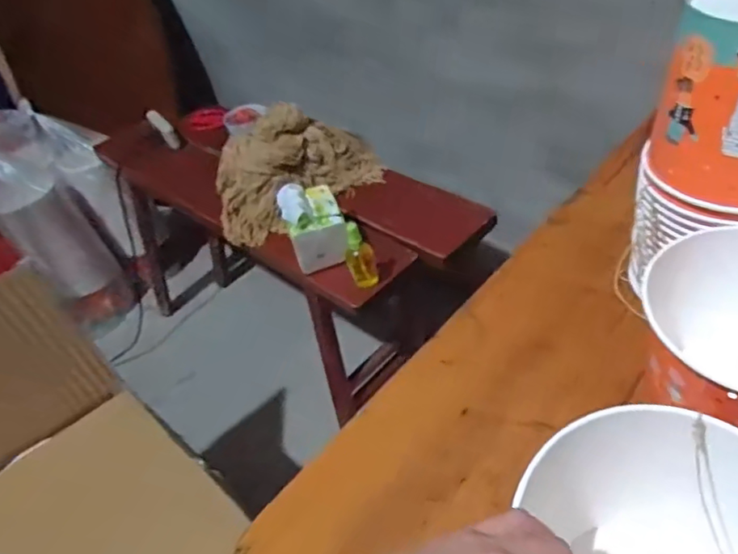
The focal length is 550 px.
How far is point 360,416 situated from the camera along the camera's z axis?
19.29 inches

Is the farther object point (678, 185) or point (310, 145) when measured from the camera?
point (310, 145)

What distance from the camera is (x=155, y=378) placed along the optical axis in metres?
1.69

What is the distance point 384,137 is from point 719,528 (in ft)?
4.47

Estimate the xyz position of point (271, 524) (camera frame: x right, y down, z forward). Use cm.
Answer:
(-7.4, 19.8, 45.7)

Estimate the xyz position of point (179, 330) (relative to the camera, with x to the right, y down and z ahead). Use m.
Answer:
(-0.532, 0.159, 1.739)

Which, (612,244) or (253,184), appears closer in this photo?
(612,244)

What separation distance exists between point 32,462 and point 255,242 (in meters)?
0.49

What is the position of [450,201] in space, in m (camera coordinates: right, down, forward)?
(0.180, -0.160, 1.171)

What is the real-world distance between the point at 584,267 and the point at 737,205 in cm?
21.0

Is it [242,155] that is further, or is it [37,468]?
[242,155]

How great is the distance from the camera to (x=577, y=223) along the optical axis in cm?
64.0

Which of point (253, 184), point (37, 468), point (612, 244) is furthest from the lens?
point (253, 184)

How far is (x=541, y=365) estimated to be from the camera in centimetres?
51.7

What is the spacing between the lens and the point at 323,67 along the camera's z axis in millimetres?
1490

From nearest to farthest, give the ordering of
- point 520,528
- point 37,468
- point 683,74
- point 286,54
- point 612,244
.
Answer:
point 520,528
point 683,74
point 612,244
point 37,468
point 286,54

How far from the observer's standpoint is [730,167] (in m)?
0.38

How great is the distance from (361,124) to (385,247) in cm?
61.7

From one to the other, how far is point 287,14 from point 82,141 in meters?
0.62

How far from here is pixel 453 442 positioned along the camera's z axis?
18.70 inches

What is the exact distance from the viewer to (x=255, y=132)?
3.763 feet

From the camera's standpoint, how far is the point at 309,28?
1.43 metres

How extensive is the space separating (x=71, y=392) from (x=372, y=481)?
0.65 metres
